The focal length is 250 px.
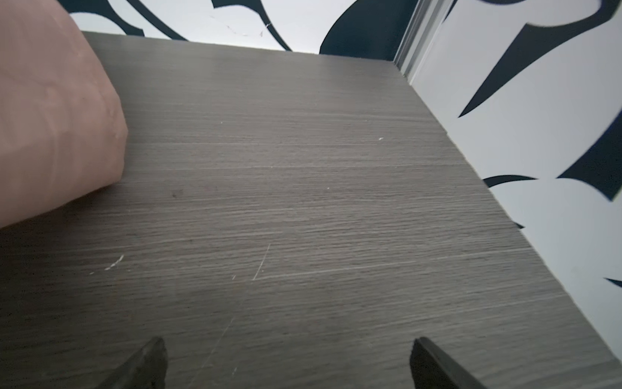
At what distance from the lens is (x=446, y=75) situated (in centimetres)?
39.0

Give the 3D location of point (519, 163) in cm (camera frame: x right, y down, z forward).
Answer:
(23.6, -3.2, 30.3)

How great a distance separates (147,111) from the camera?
0.788ft

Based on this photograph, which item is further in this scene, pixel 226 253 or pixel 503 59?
pixel 503 59

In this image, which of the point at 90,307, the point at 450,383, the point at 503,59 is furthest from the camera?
the point at 503,59

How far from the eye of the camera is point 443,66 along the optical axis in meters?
0.39

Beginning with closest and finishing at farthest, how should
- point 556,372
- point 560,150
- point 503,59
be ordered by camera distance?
point 556,372 < point 560,150 < point 503,59

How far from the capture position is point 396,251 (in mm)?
193

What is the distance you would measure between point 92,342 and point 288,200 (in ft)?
0.46

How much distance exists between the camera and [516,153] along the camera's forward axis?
12.03 inches

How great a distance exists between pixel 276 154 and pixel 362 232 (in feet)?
0.34

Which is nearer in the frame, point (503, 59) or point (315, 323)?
point (315, 323)

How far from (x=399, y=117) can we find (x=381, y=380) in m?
0.27

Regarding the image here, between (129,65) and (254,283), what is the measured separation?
294mm

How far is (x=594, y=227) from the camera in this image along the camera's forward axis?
0.25m

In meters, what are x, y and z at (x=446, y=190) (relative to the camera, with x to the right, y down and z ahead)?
(0.131, -0.003, 0.254)

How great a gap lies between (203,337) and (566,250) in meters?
0.34

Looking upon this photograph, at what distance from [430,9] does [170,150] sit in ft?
1.37

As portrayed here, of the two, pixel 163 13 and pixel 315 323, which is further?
pixel 163 13

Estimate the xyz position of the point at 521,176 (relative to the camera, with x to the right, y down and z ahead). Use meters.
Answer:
(0.237, -0.019, 0.301)

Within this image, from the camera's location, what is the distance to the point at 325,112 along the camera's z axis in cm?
29.7

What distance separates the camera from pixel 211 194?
0.624 feet

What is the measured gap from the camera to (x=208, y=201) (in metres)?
0.19
